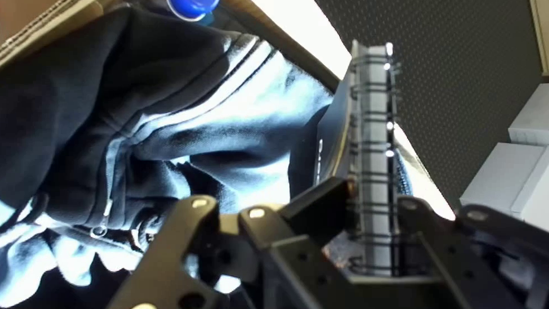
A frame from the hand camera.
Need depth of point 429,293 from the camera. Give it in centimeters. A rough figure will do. It's roughly 9 cm from the lens.
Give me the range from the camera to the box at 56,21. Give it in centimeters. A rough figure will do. I'd estimate 22 cm.
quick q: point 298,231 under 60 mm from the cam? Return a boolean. false
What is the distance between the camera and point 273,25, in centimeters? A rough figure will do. I'd estimate 33 cm.
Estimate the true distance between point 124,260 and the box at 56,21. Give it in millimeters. 163 mm or so.
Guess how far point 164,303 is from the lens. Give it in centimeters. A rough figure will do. 9 cm or so.
